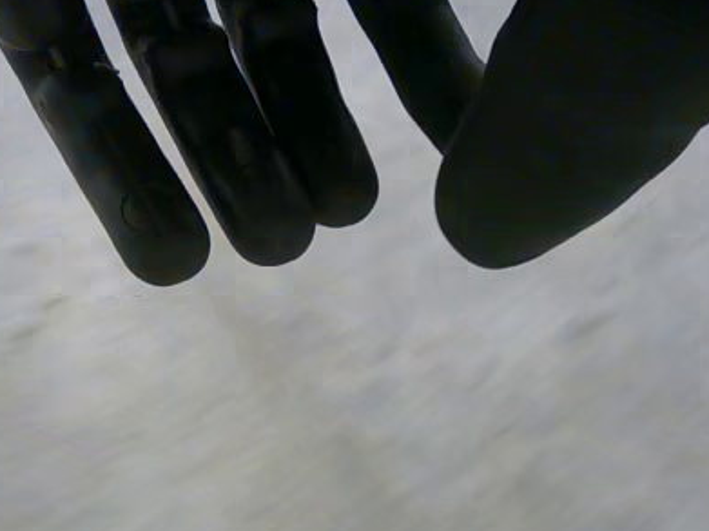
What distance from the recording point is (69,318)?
0.61 meters

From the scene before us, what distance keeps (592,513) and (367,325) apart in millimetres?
253

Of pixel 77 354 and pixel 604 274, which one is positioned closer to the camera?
pixel 77 354

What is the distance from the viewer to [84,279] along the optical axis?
63.0 cm

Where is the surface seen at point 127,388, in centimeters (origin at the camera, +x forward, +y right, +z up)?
(57.9, -18.5, -10.1)

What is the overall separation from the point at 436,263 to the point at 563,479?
24.1 centimetres

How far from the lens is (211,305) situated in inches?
25.28

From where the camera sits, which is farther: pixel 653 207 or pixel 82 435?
pixel 653 207

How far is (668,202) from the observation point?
33.89 inches

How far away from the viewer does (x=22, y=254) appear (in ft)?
2.07

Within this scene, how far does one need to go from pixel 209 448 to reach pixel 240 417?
1.42 inches

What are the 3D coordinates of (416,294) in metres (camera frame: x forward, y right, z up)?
(0.698, 0.060, -0.028)

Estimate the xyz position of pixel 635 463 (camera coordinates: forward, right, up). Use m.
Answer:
(0.635, 0.252, -0.178)

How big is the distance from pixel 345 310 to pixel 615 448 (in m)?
0.28

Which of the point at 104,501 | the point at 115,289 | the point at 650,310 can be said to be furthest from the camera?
the point at 650,310

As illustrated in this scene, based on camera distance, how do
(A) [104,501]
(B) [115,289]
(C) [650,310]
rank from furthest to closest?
1. (C) [650,310]
2. (B) [115,289]
3. (A) [104,501]

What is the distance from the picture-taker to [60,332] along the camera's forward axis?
1.954 feet

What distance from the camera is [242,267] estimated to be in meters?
0.67

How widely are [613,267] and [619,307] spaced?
54mm

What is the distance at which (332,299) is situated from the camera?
2.208ft

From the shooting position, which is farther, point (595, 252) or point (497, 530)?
point (595, 252)

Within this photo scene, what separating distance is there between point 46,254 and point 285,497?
1.002ft

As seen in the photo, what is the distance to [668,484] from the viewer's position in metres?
0.63
